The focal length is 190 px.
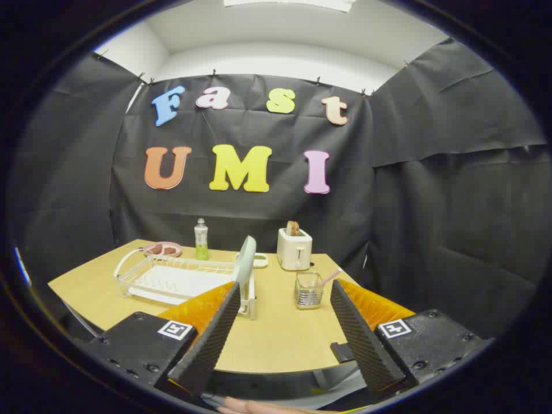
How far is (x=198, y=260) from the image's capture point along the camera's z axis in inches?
24.39

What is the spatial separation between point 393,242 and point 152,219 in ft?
4.610

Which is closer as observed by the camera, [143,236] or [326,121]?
[143,236]

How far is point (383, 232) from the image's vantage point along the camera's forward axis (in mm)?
976

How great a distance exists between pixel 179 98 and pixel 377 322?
4.758 feet

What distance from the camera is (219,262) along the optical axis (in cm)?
64.3

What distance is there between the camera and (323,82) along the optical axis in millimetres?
1095

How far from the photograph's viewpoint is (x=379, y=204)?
3.434 ft

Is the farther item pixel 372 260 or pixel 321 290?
pixel 372 260

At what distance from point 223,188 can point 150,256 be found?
1.935 ft

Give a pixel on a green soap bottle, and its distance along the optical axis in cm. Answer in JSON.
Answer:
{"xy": [201, 240], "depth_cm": 76.4}

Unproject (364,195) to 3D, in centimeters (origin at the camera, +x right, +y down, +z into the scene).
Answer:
(58.4, -9.3, 112.4)

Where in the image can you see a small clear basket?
[308,290]

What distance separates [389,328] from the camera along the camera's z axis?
0.056 m

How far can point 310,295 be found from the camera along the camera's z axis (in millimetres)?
442

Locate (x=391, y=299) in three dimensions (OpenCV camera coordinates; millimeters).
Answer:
(631, 585, 749)

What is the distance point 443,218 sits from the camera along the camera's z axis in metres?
0.528

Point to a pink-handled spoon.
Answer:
[330,277]

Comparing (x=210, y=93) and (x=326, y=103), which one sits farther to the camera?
(x=326, y=103)

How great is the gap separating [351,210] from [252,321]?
97.7 centimetres

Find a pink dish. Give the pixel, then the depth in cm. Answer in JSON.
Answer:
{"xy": [162, 249], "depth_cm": 76.2}

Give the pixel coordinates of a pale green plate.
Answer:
(246, 261)

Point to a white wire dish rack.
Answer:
[175, 279]
